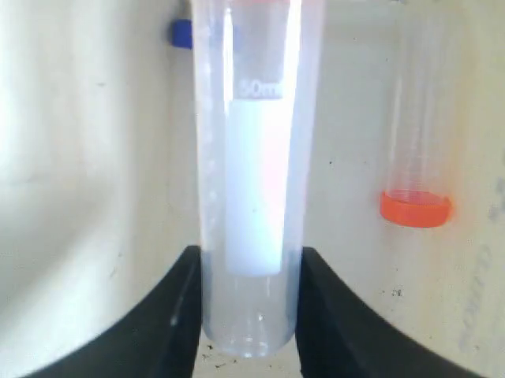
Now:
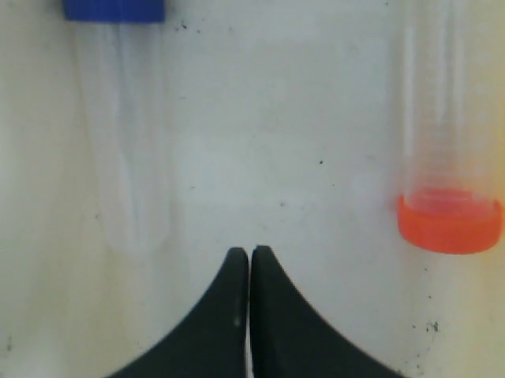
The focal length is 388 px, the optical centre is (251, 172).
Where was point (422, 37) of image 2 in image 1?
[406, 86]
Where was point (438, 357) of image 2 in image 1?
[400, 314]
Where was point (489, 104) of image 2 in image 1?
[445, 133]
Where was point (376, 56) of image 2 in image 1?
[376, 94]
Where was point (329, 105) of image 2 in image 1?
[341, 124]
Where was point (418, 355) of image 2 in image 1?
[386, 312]
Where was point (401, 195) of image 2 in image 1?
[384, 190]
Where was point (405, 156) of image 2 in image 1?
[389, 163]
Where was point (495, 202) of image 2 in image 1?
[445, 198]
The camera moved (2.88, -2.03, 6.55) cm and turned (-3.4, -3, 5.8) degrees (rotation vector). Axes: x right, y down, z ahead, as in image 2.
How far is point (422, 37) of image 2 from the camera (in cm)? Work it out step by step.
Same point in image 1: (406, 86)
Lens distortion: small
Without the rotation = (406, 86) rotated by (3.4, 3, -5.8) degrees = (422, 42)
Disparity in y = 42 - 37 = 5 px, too small to triangulate
Depth ≈ 13.7 cm
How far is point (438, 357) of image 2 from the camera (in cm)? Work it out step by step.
Same point in image 1: (400, 314)
Lens distortion: small
Without the rotation = (400, 314) rotated by (3.4, 3, -5.8) degrees = (433, 275)
Disparity in y = 275 - 357 = -82 px
Pixels from centre = 275 - 172 = 103 px
Depth = (focal length * move down - pixels from centre * move ahead) / disparity = (388 * (-2.03) - 103 * 6.55) / (-82) = (-787.64 - 674.65) / (-82) = -1462.29 / (-82) = 17.8 cm
